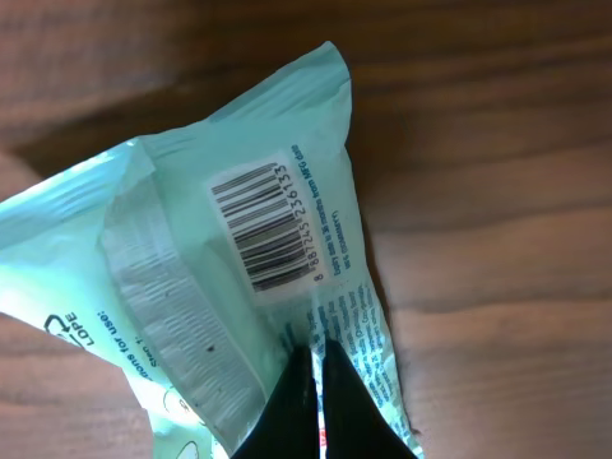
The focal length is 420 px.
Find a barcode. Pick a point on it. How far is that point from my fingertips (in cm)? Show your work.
Where the fingertips would meet: at (303, 379), depth ≈ 9.5 cm
Barcode: at (262, 208), depth ≈ 8.6 cm
Forward = object depth − fingertip depth = 8.6 − 9.5 = -0.9 cm
Right of the fingertips ≈ -0.9 cm
Down from the fingertips ≈ -3.9 cm
Straight-line distance = √(forward² + right² + down²) = √((-0.9)² + (-0.9)² + (-3.9)²) = 4.1 cm
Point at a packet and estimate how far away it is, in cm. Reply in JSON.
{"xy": [236, 214], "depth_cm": 8.6}
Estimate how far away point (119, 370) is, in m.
0.121
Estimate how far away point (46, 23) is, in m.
0.081
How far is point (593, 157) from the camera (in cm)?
9.7
